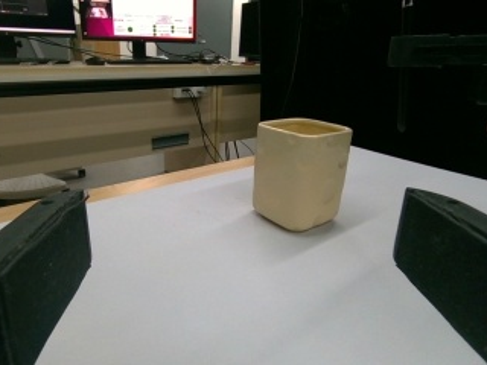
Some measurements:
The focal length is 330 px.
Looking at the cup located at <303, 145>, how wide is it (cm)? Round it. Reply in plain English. The estimated width of the cup located at <303, 145> is 10 cm.
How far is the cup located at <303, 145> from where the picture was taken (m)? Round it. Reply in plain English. The cup located at <303, 145> is at a depth of 0.32 m.
